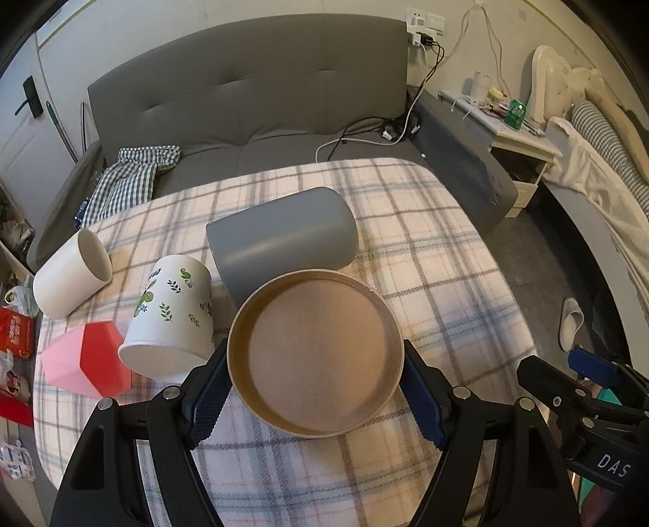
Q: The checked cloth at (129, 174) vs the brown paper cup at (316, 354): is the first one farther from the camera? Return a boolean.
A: True
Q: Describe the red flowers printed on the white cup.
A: They're green leaves, not red flowers.
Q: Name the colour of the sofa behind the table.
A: Dark grey
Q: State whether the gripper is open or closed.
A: The gripper is open, with its jaws spread apart on either side of a round container.
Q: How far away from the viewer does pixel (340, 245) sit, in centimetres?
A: 17.7 cm.
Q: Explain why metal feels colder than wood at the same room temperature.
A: Metal conducts heat away from your skin faster than wood does.
